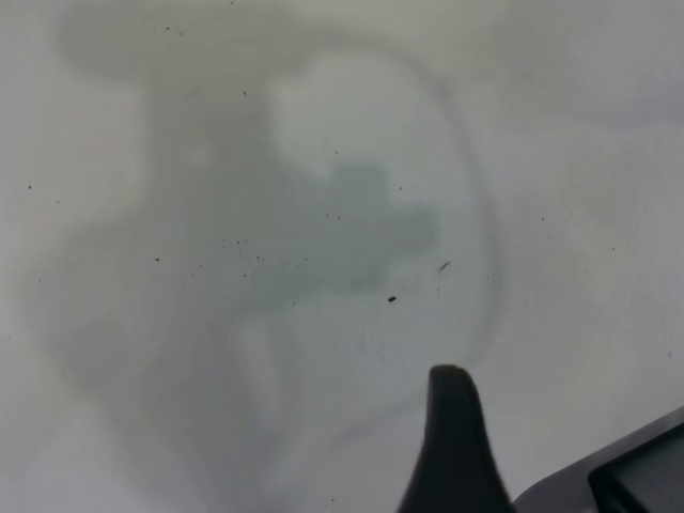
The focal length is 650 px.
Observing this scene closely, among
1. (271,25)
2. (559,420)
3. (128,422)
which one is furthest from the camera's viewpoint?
(559,420)

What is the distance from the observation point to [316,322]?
303 millimetres

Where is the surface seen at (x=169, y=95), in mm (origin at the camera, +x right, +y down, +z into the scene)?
(-72, -68, 264)

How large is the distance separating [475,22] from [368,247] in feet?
0.35

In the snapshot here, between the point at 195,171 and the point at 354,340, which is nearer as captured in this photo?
the point at 195,171

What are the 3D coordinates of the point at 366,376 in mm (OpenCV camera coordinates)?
(8, 54, 315)

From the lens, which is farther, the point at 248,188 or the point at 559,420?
the point at 559,420

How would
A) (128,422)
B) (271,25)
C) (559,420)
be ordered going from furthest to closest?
(559,420) → (128,422) → (271,25)

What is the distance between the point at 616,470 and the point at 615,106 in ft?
0.64

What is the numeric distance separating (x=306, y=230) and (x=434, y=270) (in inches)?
2.54

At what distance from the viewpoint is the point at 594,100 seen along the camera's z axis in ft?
0.99

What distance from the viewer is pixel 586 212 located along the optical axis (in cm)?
31.6

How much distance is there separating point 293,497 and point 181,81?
20.2 centimetres

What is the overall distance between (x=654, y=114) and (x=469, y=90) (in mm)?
93

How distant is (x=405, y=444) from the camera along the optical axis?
330mm

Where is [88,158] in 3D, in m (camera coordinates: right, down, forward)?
(-0.104, -0.042, 0.264)

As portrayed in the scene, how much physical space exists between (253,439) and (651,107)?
243 mm

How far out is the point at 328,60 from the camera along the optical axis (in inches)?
10.73

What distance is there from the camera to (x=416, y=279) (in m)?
0.31

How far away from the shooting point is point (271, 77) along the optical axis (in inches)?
10.62

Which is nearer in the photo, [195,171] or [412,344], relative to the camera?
[195,171]

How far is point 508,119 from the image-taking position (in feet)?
0.97

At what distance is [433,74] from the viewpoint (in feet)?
0.93
